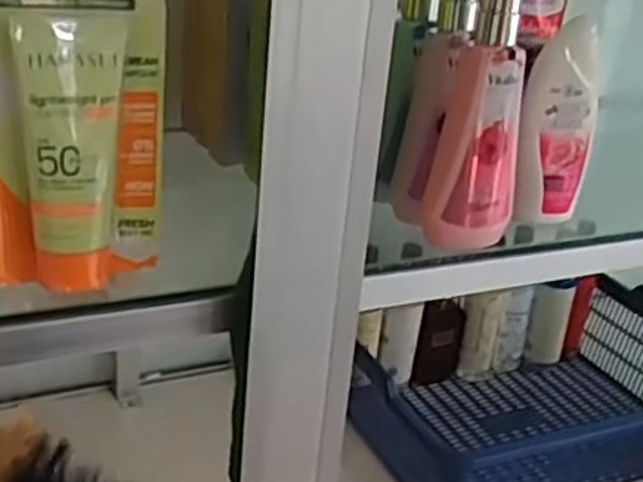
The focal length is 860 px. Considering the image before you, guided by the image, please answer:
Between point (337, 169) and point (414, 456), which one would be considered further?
point (414, 456)

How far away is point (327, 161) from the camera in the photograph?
1.313ft

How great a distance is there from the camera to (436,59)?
1.673 ft

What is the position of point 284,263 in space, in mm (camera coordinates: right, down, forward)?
(-18, 11, 411)

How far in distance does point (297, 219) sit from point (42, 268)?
0.12m

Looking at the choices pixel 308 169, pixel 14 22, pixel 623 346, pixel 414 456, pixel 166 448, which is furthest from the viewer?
pixel 623 346

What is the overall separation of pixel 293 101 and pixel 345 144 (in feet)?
0.11

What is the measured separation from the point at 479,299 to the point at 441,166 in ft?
1.10

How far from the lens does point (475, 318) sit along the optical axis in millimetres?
817

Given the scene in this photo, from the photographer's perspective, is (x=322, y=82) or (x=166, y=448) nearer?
(x=322, y=82)

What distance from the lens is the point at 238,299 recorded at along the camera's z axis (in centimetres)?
42.4

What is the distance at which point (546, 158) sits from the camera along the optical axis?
0.54 m

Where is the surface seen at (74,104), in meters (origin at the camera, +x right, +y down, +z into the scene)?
(-0.106, -0.058, 0.378)

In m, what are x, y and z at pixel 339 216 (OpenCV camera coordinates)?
(0.009, -0.011, 0.414)

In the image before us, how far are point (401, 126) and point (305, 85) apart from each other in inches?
6.70

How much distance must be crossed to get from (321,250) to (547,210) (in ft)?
0.69

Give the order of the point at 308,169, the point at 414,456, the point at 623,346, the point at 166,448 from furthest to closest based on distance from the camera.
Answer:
the point at 623,346 → the point at 166,448 → the point at 414,456 → the point at 308,169

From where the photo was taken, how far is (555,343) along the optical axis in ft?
2.83

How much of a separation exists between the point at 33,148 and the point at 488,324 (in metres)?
0.54

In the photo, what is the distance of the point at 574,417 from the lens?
0.80 metres

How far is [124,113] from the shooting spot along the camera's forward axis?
1.320 feet

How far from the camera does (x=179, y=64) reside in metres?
0.67

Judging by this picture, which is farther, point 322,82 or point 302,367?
point 302,367
